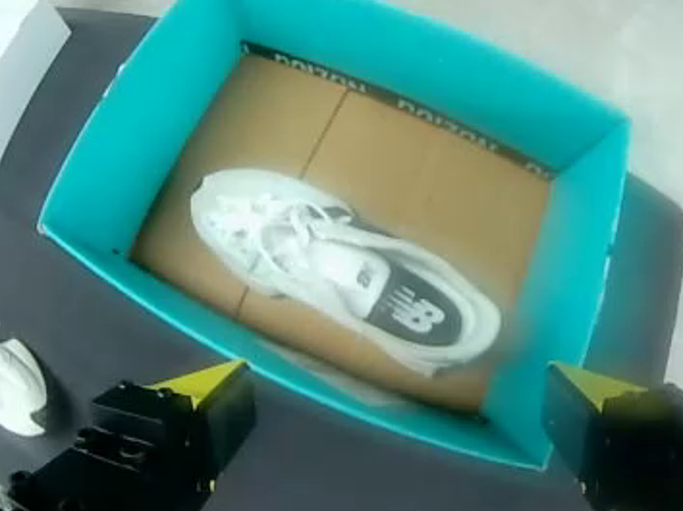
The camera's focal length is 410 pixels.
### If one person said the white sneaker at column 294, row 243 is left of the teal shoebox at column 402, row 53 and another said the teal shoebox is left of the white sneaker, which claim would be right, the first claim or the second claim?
the first claim

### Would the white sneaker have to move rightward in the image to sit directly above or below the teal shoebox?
yes

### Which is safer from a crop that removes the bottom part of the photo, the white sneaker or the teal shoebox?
the teal shoebox

